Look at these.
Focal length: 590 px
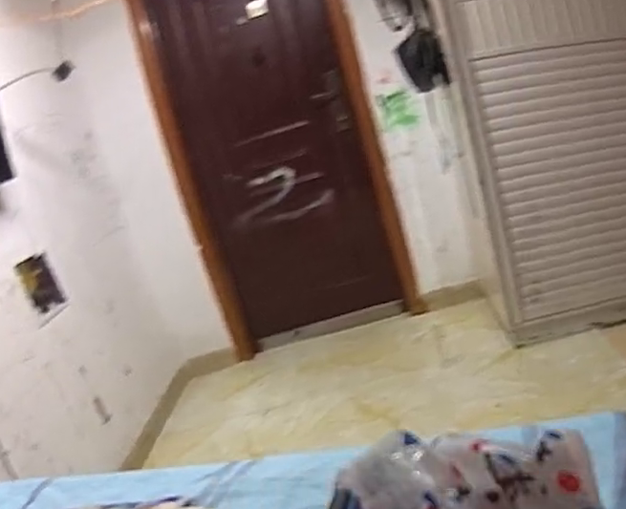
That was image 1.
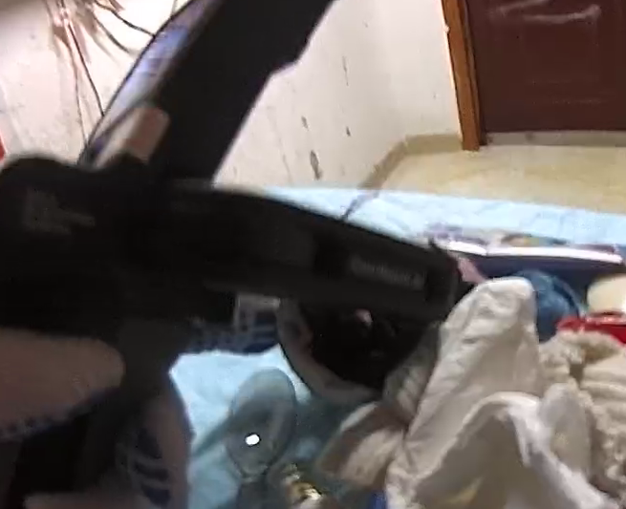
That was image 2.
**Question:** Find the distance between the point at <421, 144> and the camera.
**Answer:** ~2.72 m

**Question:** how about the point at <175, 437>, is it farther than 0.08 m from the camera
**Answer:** yes

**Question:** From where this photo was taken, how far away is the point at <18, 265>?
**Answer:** ~0.11 m

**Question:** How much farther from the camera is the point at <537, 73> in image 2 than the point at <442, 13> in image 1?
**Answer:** 0.57 m

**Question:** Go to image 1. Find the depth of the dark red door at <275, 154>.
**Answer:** ~2.61 m

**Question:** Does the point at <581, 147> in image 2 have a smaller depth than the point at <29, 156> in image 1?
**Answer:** no

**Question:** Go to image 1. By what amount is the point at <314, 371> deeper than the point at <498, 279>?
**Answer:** ~0.39 m

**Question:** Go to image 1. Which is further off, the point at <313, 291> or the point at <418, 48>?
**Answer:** the point at <313, 291>

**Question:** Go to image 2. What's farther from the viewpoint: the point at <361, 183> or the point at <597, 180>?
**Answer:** the point at <361, 183>

